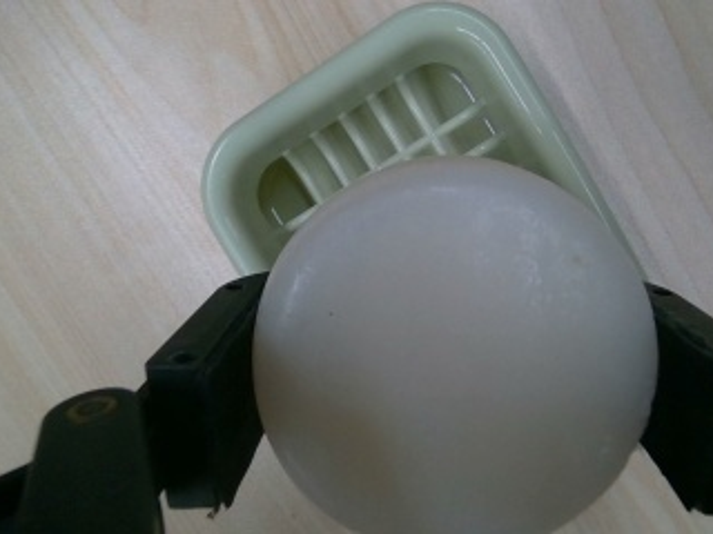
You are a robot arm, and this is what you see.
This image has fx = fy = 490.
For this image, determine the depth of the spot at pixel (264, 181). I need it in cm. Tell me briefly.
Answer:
That's 13.4 centimetres.
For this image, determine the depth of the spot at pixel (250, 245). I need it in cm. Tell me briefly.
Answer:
That's 12.4 centimetres.
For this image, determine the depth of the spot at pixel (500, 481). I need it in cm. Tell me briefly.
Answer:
That's 7.3 centimetres.
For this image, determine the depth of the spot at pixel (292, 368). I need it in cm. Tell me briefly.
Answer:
That's 7.7 centimetres.
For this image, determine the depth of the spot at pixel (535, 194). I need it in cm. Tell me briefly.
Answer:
That's 7.1 centimetres.
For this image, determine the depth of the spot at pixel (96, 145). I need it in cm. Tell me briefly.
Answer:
That's 16.0 centimetres.
